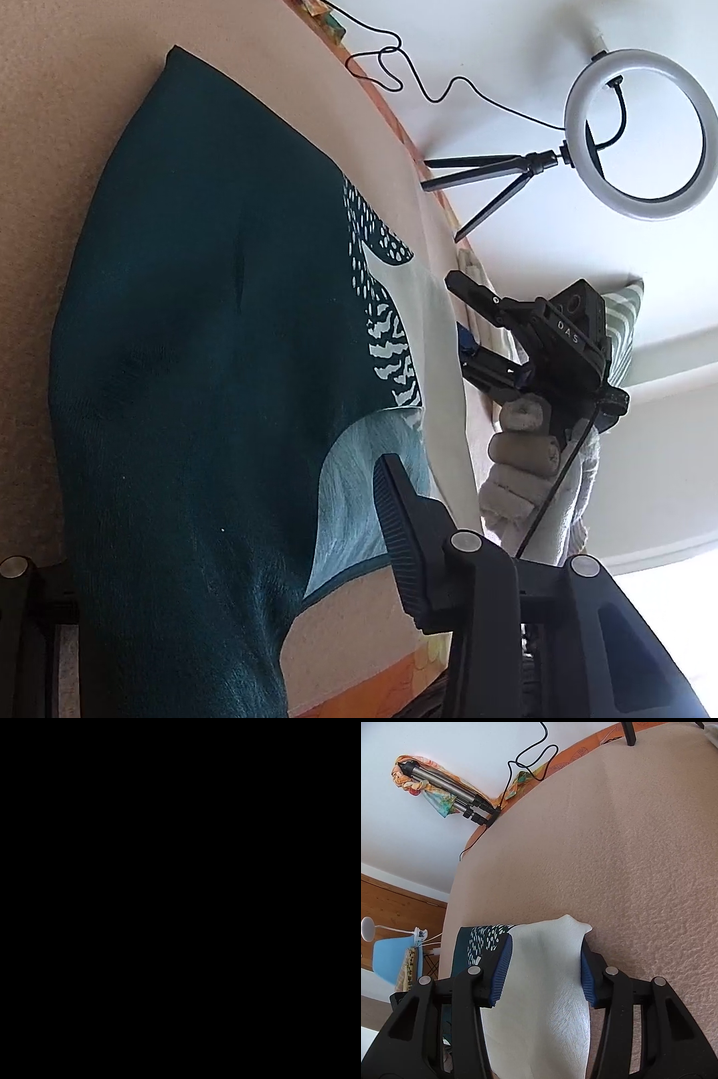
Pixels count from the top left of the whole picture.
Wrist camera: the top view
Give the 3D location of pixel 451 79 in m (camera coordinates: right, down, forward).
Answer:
(0.138, -0.371, 0.454)

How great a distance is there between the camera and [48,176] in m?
0.08

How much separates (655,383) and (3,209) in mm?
1596

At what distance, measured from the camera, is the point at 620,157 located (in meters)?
0.51

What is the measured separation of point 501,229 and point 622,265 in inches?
13.83

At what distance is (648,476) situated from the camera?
128.5 centimetres

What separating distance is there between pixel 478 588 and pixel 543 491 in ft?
0.61

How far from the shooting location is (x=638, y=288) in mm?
839

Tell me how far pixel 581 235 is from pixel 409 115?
1.457 feet

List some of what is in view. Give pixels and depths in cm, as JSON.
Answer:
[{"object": "grey-white glove", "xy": [517, 449], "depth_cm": 24.9}, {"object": "small black tripod", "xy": [540, 163], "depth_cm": 48.5}]

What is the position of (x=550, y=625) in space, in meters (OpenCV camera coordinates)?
(0.041, 0.053, 0.064)

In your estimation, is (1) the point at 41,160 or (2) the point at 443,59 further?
(2) the point at 443,59

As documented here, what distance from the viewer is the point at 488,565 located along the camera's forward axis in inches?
2.87

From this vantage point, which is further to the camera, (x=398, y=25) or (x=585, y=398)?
(x=398, y=25)

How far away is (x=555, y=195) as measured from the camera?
2.076ft

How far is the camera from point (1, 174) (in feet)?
0.21

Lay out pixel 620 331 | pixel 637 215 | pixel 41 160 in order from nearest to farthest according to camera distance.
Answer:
pixel 41 160
pixel 637 215
pixel 620 331

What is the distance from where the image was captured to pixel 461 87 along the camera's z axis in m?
0.46
